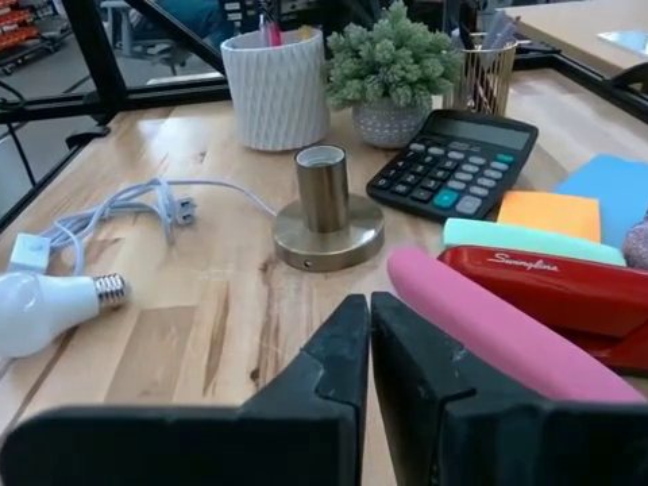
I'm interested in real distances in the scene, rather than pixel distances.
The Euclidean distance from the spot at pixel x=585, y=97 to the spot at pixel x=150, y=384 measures 623 mm.
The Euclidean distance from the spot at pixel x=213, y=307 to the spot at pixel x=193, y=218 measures 128 mm.
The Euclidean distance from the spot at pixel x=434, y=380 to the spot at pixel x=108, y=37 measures 780 mm.
